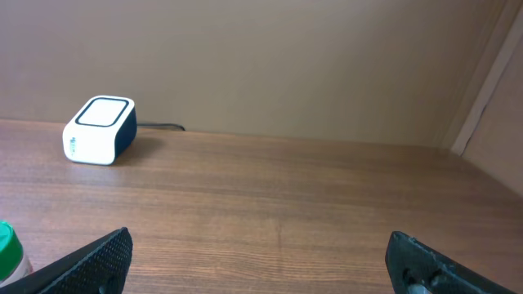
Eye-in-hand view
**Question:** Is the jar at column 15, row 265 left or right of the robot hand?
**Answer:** left

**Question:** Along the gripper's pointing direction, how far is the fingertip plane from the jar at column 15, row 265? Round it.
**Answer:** The jar at column 15, row 265: 0.08 metres.

